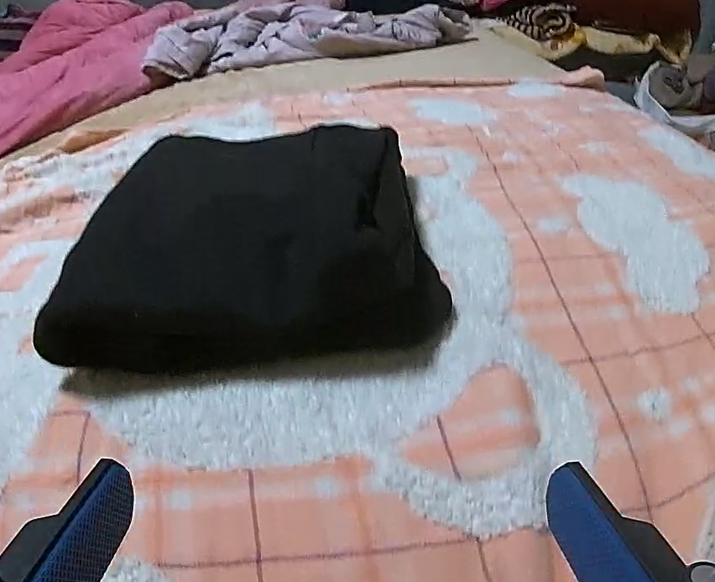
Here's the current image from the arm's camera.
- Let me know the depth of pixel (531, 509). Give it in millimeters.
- Around 169 mm
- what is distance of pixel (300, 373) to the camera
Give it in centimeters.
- Around 23.2 cm
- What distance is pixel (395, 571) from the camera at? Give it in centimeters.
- Around 15.9 cm
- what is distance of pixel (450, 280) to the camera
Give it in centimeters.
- Around 27.2 cm
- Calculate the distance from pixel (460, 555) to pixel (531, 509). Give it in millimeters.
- Around 32 mm
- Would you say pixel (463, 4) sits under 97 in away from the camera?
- Yes
